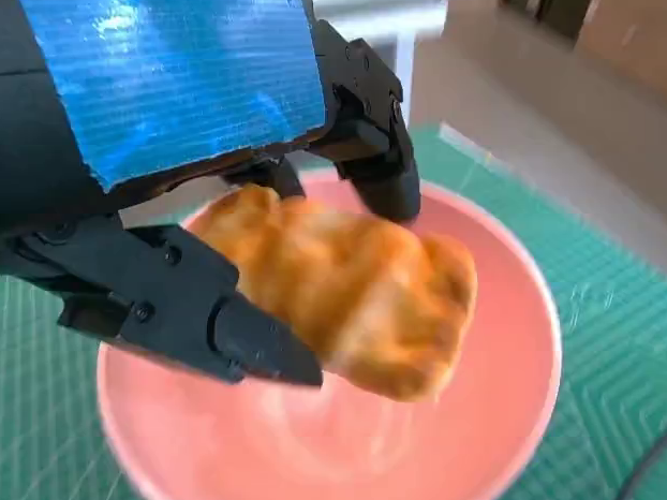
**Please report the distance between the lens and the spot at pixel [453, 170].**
The camera sees the spot at pixel [453, 170] at a depth of 41.6 cm.

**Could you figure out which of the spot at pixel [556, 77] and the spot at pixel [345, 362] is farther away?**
Comparing the spot at pixel [556, 77] with the spot at pixel [345, 362], the object at greater depth is the spot at pixel [556, 77].

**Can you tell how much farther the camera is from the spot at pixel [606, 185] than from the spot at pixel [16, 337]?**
The front-to-back separation from the spot at pixel [16, 337] back to the spot at pixel [606, 185] is 115.0 cm.

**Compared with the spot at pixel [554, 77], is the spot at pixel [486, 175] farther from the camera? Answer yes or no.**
No.

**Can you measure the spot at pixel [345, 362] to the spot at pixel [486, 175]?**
The Euclidean distance from the spot at pixel [345, 362] to the spot at pixel [486, 175] measures 34.0 cm.

